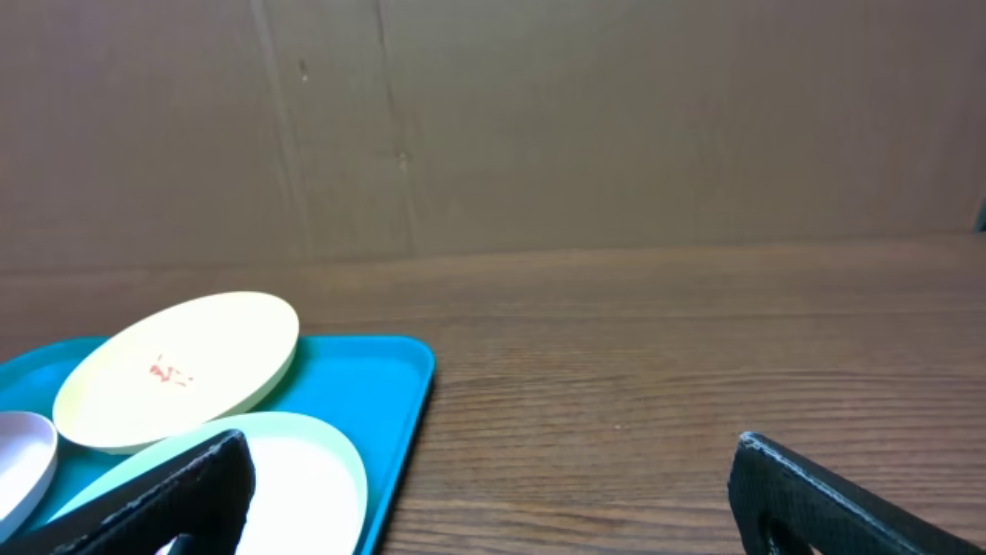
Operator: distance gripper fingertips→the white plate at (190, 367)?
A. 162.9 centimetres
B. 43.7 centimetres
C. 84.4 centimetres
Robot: B
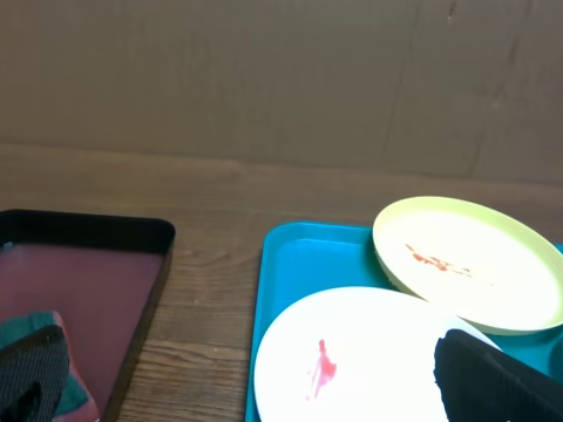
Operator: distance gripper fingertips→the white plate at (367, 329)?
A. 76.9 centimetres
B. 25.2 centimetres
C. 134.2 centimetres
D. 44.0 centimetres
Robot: B
